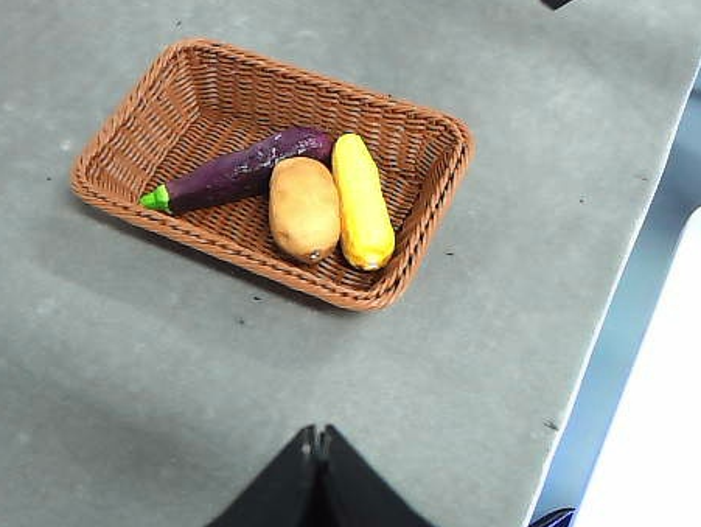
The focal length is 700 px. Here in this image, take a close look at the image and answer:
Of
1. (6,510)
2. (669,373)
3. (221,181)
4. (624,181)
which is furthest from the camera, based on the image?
(624,181)

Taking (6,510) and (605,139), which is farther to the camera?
(605,139)

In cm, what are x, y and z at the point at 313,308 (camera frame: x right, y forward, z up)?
(-3.0, 56.9, -3.7)

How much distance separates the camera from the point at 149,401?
1.736 feet

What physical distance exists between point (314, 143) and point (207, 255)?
13.1 cm

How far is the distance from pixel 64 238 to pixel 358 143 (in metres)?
0.27

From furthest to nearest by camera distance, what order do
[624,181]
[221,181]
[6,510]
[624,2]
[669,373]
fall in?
1. [624,2]
2. [624,181]
3. [221,181]
4. [669,373]
5. [6,510]

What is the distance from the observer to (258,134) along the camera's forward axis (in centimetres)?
66.5

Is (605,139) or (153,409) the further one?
(605,139)

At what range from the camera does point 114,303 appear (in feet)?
1.89

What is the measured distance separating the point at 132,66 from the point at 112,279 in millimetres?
257

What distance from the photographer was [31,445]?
0.51 m

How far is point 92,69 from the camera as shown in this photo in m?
0.73

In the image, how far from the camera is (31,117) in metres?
0.69

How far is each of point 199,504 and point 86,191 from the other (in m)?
0.26

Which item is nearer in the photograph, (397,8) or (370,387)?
(370,387)

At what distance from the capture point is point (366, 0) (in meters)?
0.77

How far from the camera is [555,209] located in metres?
0.62

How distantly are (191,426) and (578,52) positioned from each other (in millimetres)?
514

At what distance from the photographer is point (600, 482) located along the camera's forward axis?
0.49 meters

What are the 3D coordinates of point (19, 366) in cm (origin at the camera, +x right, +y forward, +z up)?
(-26.3, 54.9, -8.2)

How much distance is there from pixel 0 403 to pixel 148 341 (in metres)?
0.12

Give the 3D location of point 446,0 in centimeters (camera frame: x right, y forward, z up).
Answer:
(10.0, 76.5, 27.4)
